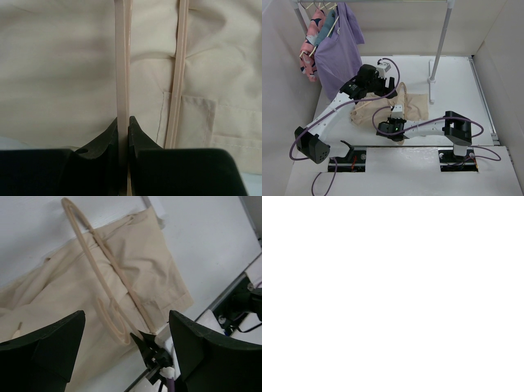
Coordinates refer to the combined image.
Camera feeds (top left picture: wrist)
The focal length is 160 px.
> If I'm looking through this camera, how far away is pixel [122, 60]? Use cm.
11
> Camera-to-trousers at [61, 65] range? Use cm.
19
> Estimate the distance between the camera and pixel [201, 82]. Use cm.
19
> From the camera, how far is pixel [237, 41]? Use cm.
19
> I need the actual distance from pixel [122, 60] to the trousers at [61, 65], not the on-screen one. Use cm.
11
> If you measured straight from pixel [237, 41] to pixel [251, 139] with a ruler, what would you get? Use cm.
12
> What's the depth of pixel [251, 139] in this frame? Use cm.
19
